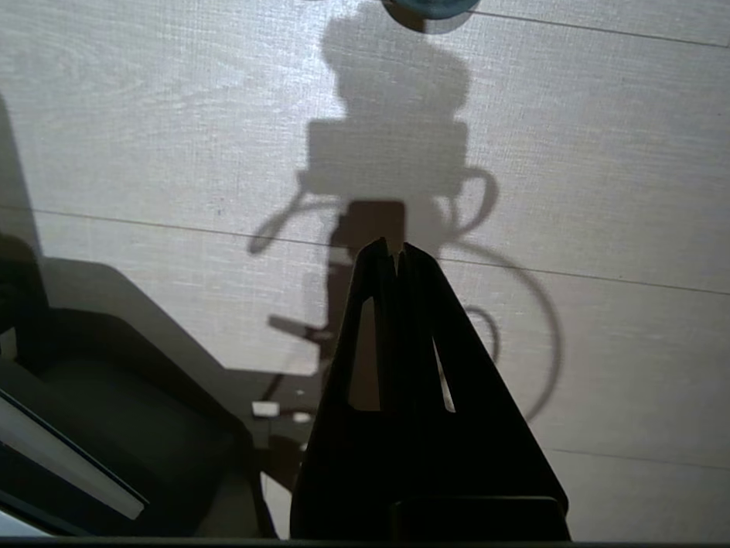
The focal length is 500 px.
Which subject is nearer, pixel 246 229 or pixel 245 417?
pixel 246 229

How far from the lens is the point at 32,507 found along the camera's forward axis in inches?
9.66

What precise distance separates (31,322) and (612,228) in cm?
54.0

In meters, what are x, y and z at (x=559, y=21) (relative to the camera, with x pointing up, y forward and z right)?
(0.189, 0.373, 0.145)

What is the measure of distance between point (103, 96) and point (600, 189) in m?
0.41

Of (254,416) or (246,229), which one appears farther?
(254,416)

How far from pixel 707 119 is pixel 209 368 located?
48.5 centimetres

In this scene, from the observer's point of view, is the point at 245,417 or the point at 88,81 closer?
the point at 88,81

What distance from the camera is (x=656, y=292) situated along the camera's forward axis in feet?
1.50

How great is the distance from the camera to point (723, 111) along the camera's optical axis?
397 mm

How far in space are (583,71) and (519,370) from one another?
27.0 cm

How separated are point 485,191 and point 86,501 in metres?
0.35

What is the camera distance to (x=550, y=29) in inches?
14.77

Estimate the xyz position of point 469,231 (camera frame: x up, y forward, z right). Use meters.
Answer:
(0.037, 0.435, 0.090)

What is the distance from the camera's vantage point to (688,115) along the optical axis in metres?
0.40

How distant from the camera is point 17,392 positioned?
0.917 feet

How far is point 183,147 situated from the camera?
1.341ft

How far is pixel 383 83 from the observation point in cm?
38.9

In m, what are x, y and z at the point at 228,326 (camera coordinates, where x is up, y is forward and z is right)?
(-0.049, 0.471, -0.129)

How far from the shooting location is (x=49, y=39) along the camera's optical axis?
377 mm

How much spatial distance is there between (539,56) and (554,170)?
9.0cm
